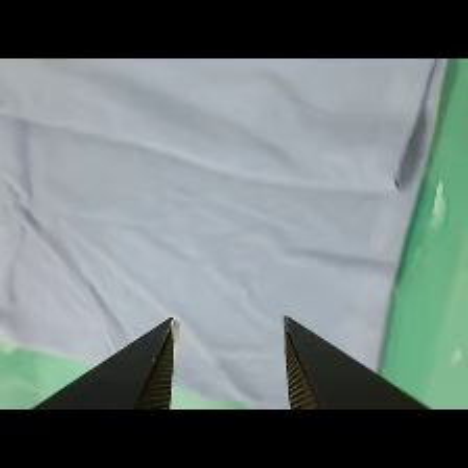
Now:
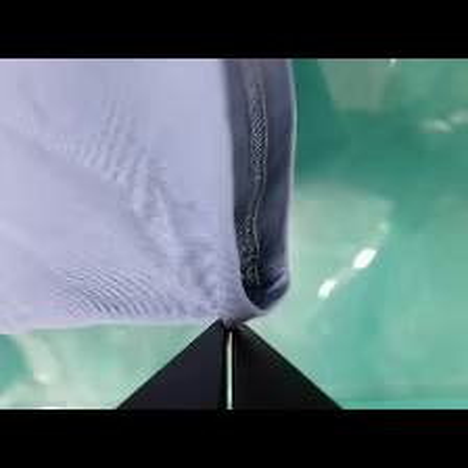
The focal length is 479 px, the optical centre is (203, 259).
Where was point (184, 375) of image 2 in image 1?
on the gripper
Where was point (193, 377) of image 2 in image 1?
on the gripper
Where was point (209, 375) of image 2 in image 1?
on the gripper
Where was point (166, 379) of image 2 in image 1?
on the gripper
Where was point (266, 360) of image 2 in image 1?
on the gripper
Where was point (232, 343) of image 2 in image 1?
on the gripper
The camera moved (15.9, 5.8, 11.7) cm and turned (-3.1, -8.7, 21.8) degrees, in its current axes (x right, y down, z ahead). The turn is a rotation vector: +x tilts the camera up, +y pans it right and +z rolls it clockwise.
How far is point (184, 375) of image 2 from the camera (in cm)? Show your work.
In image 1: it moves with the camera, so can't triangulate
Depth ≈ 12.0 cm
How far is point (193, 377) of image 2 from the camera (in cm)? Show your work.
In image 1: it moves with the camera, so can't triangulate
Depth ≈ 11.9 cm
